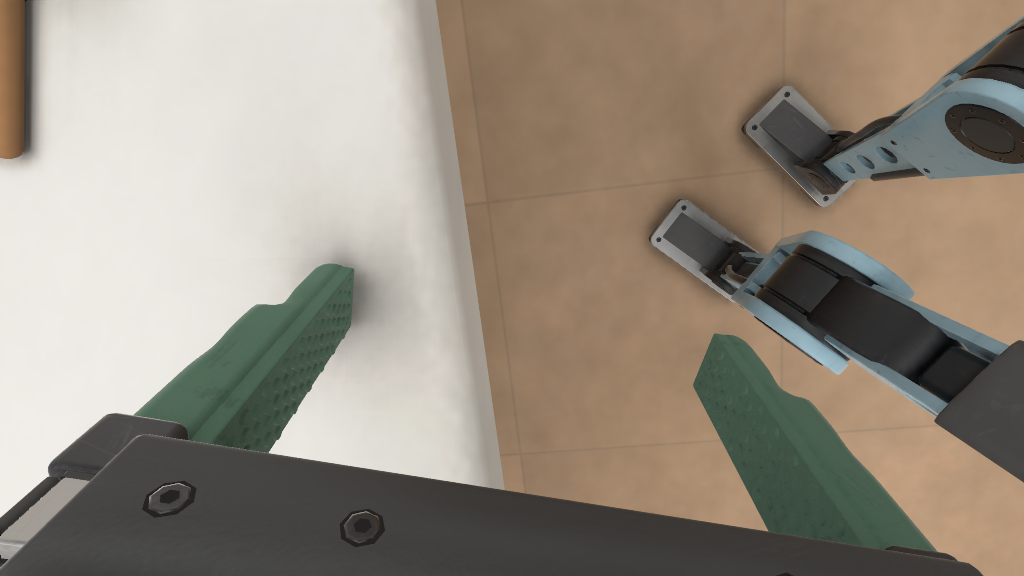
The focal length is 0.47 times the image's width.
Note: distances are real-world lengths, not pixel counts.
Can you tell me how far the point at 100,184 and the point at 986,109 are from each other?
534 millimetres

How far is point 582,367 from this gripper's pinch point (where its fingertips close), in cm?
81.5

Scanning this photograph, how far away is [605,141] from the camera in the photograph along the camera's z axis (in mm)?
843

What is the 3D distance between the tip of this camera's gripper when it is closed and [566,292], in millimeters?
765

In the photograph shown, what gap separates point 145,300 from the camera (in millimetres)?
156

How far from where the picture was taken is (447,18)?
2.670ft

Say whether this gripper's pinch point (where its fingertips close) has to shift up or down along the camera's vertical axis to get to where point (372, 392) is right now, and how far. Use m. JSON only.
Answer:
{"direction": "down", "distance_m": 0.021}

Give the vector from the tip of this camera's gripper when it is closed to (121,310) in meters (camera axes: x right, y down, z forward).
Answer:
(-0.129, -0.005, 0.005)

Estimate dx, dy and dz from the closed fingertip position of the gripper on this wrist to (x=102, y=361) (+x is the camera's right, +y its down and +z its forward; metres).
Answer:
(-0.139, 0.011, 0.010)

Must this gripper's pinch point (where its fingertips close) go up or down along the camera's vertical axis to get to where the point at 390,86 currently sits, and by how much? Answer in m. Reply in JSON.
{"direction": "up", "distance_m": 0.067}

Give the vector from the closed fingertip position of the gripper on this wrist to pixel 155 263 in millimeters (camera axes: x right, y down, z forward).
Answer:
(-115, -20, 0)

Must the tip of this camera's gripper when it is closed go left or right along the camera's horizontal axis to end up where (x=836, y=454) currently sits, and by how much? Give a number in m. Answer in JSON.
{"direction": "right", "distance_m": 0.062}

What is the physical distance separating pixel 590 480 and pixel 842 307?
0.73 meters

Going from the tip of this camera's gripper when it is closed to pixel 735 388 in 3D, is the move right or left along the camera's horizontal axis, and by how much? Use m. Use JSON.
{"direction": "right", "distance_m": 0.053}

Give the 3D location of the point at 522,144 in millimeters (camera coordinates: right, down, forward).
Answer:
(18, -245, 854)

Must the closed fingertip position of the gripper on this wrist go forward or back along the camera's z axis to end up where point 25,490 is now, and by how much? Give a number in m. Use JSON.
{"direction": "forward", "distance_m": 0.025}

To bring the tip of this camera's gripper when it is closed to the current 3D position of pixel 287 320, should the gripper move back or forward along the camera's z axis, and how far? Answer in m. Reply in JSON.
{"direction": "back", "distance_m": 0.041}

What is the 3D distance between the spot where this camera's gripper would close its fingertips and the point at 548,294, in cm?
76.5

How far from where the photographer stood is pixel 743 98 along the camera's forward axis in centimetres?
81.2

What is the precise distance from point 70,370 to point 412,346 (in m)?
0.12
